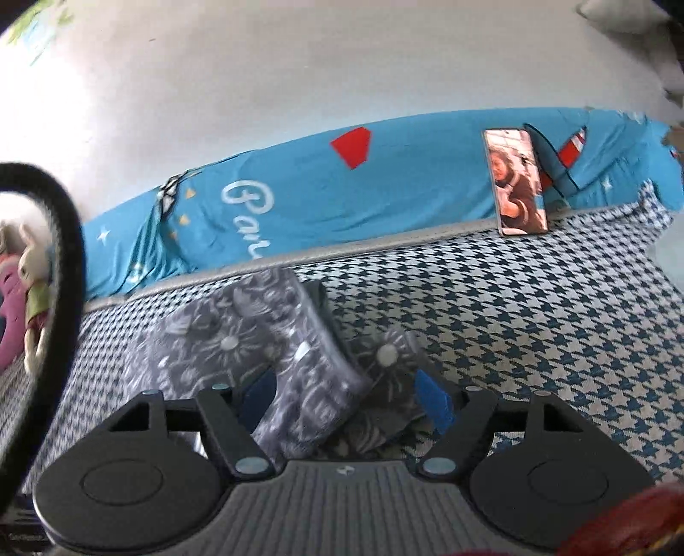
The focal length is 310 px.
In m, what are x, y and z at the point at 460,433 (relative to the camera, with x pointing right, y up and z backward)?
(0.028, -0.033, -0.067)

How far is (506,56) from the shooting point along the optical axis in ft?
1.19

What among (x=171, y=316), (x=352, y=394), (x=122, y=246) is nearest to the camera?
(x=352, y=394)

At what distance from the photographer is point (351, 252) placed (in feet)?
1.47

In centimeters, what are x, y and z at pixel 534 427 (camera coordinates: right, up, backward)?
(4.8, -3.3, -6.5)

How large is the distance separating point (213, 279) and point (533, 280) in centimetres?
46.2

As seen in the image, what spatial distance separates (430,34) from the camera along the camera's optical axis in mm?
363

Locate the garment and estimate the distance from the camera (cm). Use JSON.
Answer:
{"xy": [240, 342], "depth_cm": 27.5}

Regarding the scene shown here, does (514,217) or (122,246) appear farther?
(122,246)

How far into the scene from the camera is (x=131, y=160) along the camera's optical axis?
0.50m

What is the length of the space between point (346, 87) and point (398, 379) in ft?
1.46

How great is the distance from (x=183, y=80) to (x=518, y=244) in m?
0.61

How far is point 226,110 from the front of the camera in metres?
0.46

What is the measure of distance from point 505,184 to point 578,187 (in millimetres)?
151

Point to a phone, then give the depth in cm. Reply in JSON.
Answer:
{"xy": [515, 182], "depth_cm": 38.2}

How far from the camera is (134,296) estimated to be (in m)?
0.53

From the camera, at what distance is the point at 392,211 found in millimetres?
443

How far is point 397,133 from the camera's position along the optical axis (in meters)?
0.41
